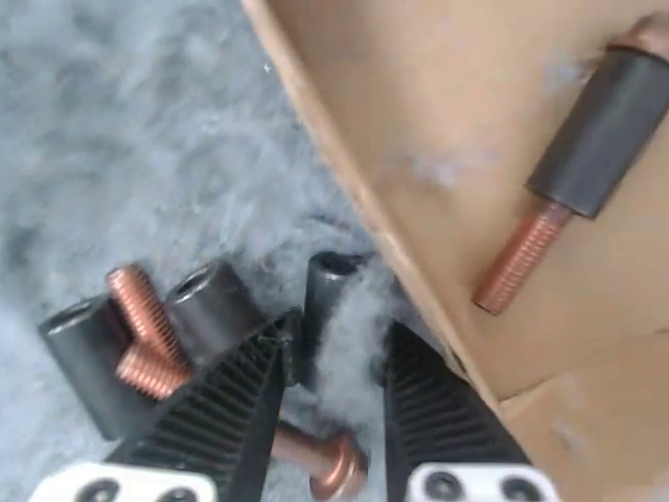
Q1. Can you estimate how far the upright sleeve located at column 329, row 288 is from the spot at pixel column 211, row 25? Answer in cm. No need to be exact.
A1. 7 cm

Q2. How far is the spot at pixel column 40, row 142 to the spot at pixel column 197, row 325? Answer in cm. No need to be exact.
A2. 6 cm

Q3. Give me the range from the camera to the spot at pixel column 211, row 25. Answer in cm. No need to be exact.
A3. 11 cm

Q4. Tell me the distance from the viewpoint to the spot at pixel column 40, row 142. Answer in cm. No need to be exact.
A4. 12 cm

